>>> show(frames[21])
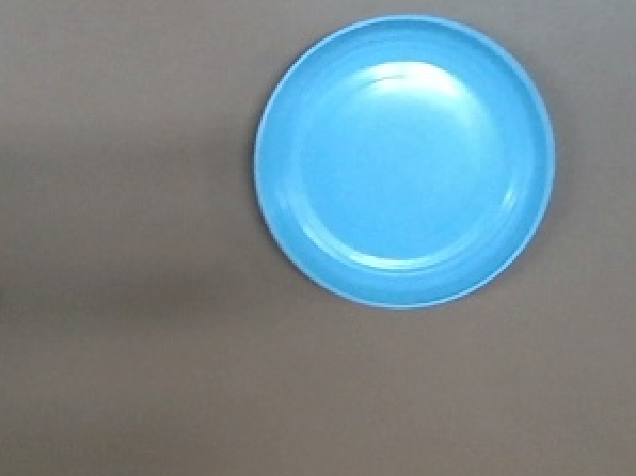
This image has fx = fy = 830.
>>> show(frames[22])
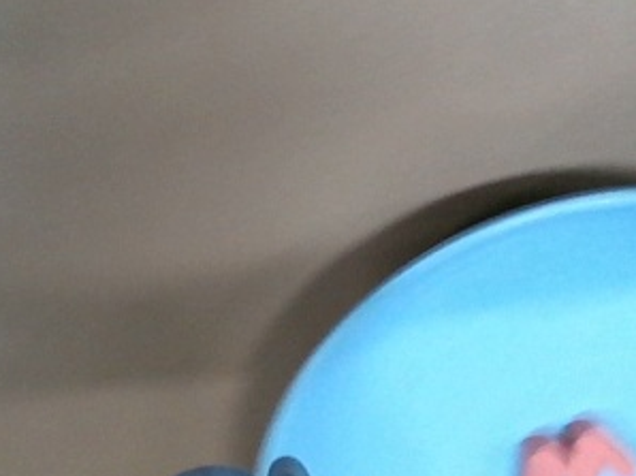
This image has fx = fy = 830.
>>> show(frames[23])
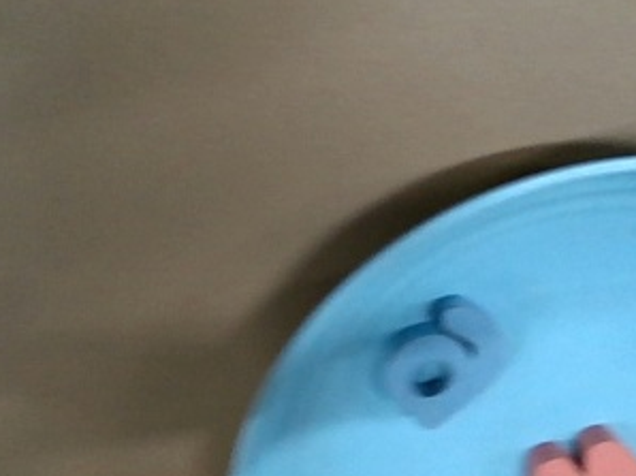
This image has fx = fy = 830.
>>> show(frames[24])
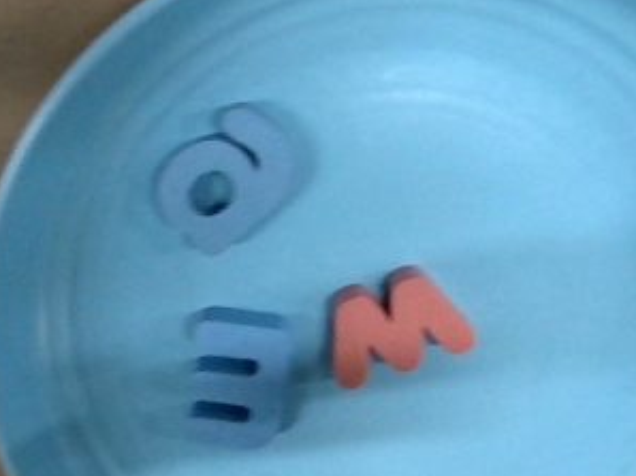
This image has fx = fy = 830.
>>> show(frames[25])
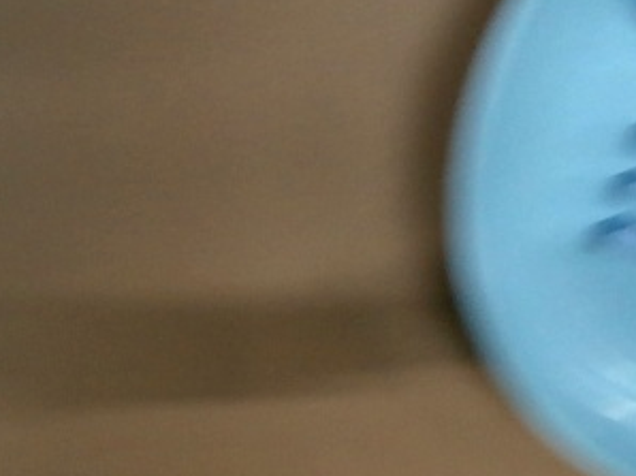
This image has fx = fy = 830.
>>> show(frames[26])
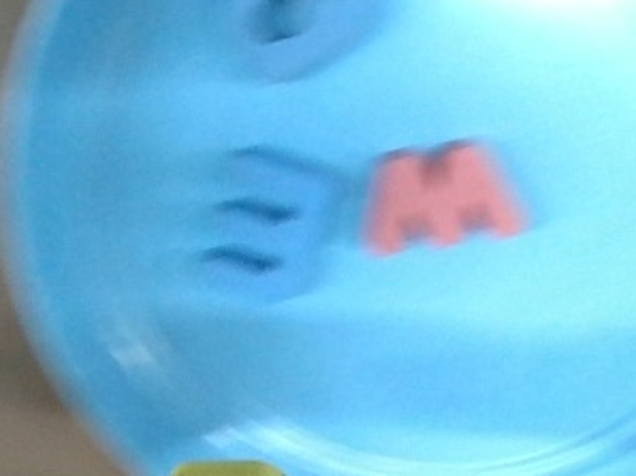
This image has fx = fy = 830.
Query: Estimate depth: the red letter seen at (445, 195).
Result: The red letter seen at (445, 195) sits about 19.0 cm away.
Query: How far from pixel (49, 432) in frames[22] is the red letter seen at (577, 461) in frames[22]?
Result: Looks like 16.0 cm.
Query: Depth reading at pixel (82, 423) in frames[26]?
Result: 22.9 cm, roughly.
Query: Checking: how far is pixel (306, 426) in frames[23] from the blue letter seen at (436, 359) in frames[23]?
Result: Approximately 3.8 cm.
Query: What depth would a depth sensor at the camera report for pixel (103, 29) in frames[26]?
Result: I'd estimate 17.6 cm.
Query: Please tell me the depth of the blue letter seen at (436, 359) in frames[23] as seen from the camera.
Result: Around 21.2 cm.
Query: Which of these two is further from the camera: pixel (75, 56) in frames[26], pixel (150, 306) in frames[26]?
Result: pixel (150, 306) in frames[26]
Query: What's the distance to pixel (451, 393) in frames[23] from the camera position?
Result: About 21.5 cm.
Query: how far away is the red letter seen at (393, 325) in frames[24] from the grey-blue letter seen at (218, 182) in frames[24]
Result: roughly 5.4 cm
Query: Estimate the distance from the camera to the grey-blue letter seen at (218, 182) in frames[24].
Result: 19.2 cm.
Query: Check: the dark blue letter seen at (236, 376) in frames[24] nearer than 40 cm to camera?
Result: yes
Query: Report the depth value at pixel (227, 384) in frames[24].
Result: It's roughly 20.7 cm from the lens.
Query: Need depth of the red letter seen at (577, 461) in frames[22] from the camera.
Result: Around 25.1 cm.
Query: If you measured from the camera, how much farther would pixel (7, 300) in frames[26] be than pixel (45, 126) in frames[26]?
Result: About 3.7 cm.
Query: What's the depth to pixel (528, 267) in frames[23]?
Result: Roughly 20.6 cm.
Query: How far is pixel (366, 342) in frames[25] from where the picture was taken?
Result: 23.1 cm, roughly.
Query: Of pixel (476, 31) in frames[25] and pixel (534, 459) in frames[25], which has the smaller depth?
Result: That would be pixel (476, 31) in frames[25].
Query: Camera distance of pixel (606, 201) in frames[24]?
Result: 19.7 cm.
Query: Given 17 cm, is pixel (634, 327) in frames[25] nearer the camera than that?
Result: no
